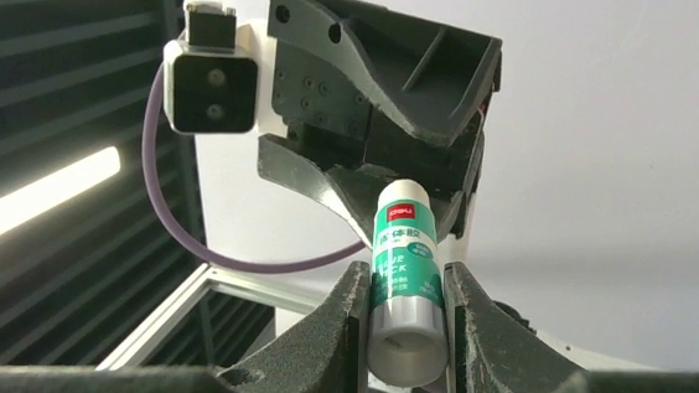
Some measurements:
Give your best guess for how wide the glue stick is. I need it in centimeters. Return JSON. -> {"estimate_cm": 1.8}
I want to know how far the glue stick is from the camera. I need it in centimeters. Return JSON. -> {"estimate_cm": 12.3}
